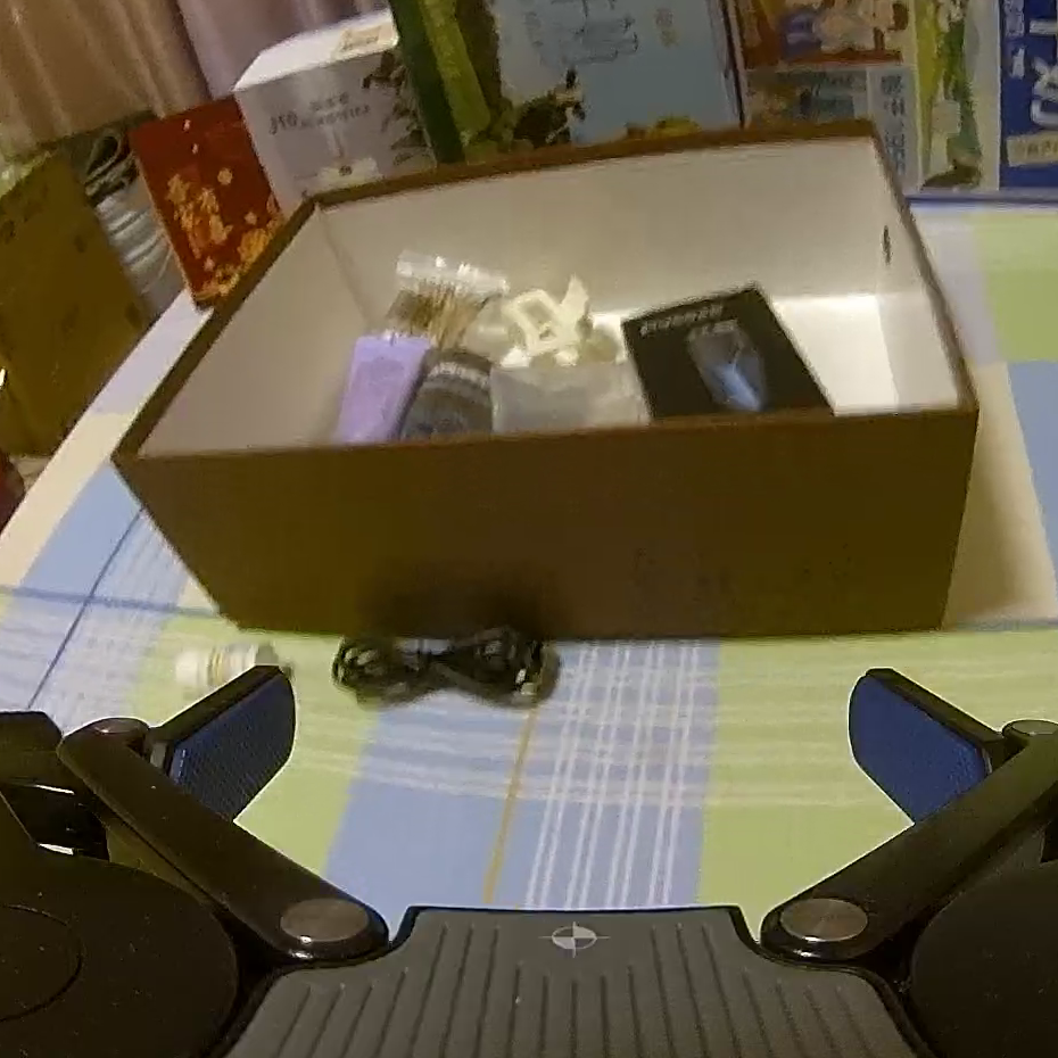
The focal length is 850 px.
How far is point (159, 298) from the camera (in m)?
1.484
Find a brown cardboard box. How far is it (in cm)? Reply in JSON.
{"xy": [774, 523], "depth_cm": 28.9}
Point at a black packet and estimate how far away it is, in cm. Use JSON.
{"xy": [717, 354], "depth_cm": 40.5}
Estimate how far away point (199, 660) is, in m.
0.364
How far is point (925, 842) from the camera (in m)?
0.066
